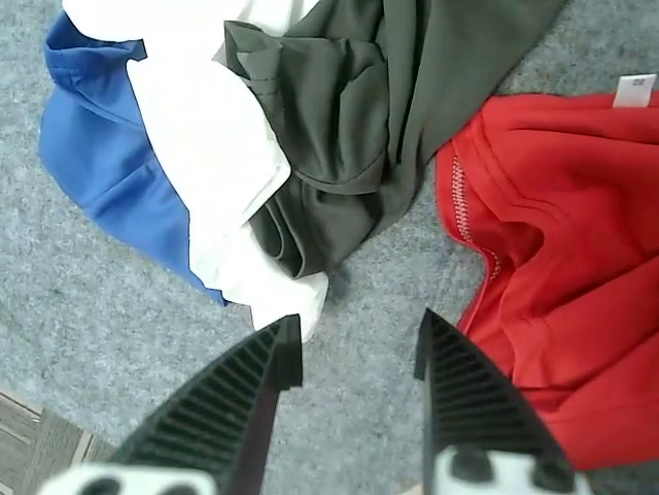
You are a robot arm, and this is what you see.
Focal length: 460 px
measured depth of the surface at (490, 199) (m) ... 0.232
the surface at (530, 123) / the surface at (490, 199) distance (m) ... 0.041
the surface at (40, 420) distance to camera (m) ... 1.094
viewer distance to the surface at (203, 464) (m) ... 0.080
